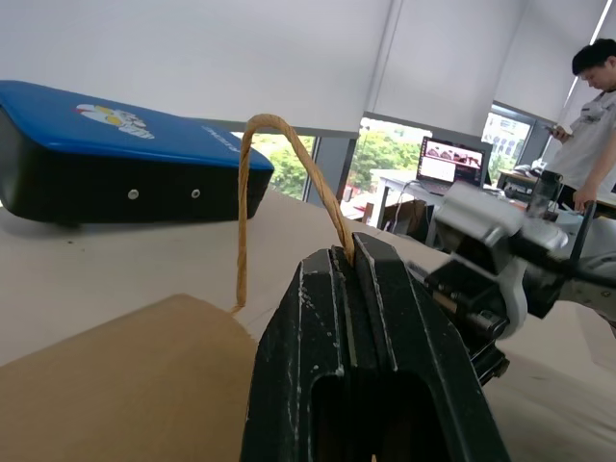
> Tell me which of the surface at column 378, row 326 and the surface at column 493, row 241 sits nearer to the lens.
the surface at column 378, row 326
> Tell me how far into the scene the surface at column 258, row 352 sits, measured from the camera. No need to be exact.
0.06 metres
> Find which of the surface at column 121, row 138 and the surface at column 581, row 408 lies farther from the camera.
the surface at column 121, row 138
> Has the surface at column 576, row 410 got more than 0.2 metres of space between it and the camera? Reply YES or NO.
YES
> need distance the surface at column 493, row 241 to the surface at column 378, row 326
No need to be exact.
0.16 metres
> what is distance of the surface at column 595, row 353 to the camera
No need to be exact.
0.46 metres
